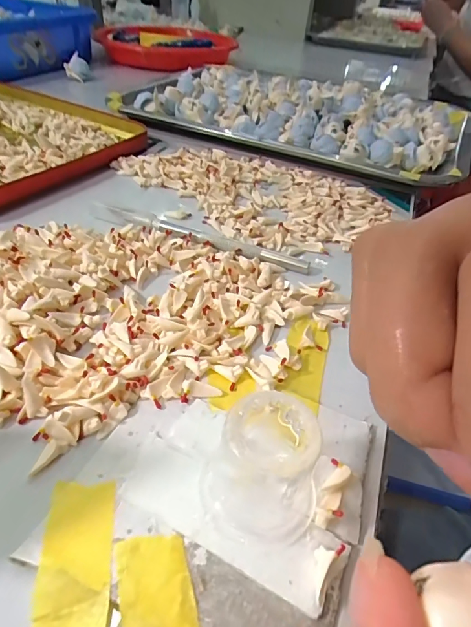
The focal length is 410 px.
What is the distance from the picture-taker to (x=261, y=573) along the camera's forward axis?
0.120 metres

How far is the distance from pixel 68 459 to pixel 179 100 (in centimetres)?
38.7

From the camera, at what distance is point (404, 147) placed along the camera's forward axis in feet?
1.168

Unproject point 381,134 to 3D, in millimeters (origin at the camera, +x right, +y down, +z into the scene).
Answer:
(133, -164, 377)

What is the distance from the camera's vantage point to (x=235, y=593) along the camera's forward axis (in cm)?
11.7

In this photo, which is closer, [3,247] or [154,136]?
[3,247]

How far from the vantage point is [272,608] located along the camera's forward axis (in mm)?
115

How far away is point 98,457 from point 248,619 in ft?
0.230

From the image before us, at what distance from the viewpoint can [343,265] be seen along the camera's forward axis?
256 mm

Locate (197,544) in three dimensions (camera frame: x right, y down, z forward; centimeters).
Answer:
(-1.2, 7.0, 12.5)

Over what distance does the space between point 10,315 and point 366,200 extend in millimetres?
252

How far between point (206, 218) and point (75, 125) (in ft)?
0.638

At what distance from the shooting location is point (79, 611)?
0.112 m

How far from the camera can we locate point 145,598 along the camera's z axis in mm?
113

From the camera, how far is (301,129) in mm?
369

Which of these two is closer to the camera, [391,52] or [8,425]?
[8,425]

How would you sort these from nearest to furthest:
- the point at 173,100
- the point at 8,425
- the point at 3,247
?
1. the point at 8,425
2. the point at 3,247
3. the point at 173,100

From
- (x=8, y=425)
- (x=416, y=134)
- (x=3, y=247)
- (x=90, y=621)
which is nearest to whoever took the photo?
(x=90, y=621)

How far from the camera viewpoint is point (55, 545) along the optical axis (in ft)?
0.398

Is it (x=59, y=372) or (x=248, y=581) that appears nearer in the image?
(x=248, y=581)

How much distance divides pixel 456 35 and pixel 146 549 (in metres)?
1.440

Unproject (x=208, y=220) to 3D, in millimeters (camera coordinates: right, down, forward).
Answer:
(-19, -64, 280)
